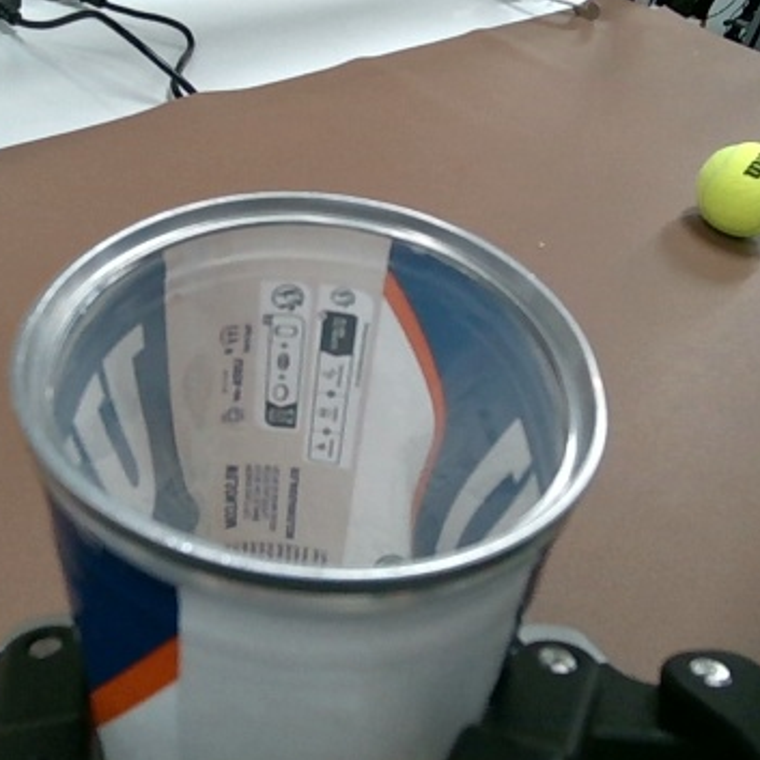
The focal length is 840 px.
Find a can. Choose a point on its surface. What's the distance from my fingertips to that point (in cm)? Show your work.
Where the fingertips would meet: pixel (300, 613), depth: about 16.4 cm
Can: pixel (311, 416), depth: about 16.8 cm
Ahead = object depth - fingertip depth = 16.8 - 16.4 = 0.4 cm
Right of the fingertips: about 0.2 cm
Down from the fingertips: about -3.8 cm
Total distance = sqrt(ahead^2 + right^2 + down^2) = sqrt(0.4^2 + 0.2^2 + (-3.8)^2) = 3.8 cm
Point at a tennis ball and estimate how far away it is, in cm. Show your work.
Pixel: (746, 181)
Edges: (748, 143), (748, 235)
Size in pixels = 235 - 143 = 92 px
True size: about 6.7 cm
Depth = focal length * true size / size in pixels = 840 * 6.7 / 92 = 61.2 cm
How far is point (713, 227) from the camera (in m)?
0.621
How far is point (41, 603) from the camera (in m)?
0.290
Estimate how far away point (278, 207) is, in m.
0.157
